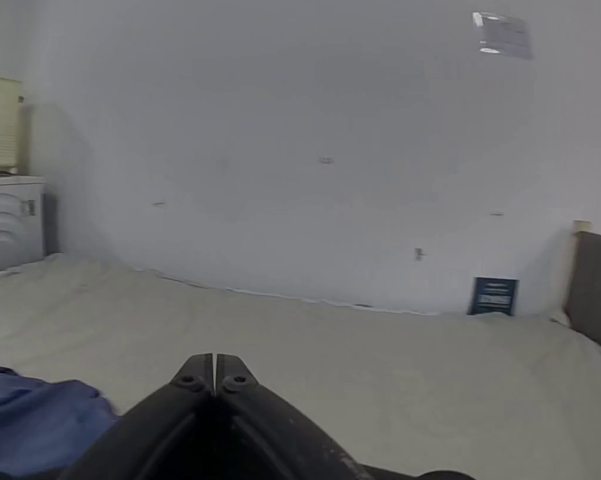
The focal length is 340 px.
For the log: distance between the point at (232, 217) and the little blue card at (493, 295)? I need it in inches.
About 38.8 in.
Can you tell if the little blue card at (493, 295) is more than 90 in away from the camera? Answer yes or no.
No.
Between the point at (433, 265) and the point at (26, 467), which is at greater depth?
The point at (433, 265).
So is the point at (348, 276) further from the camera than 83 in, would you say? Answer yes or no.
No.
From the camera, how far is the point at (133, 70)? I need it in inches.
About 45.4 in.
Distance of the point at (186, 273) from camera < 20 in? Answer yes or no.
No.
